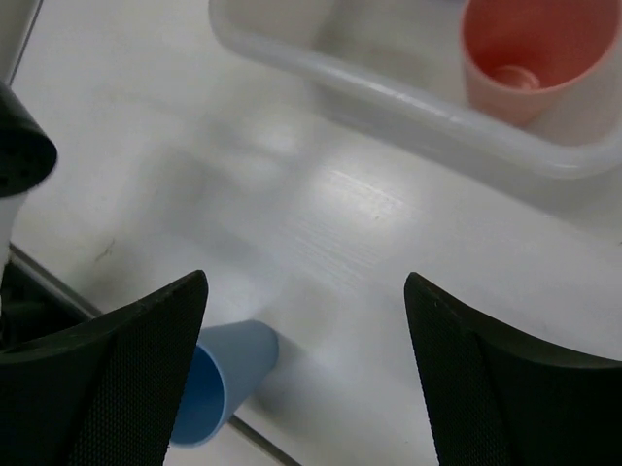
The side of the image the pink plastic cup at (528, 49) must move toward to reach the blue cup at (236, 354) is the left.
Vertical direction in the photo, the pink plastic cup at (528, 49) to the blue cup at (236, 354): down.
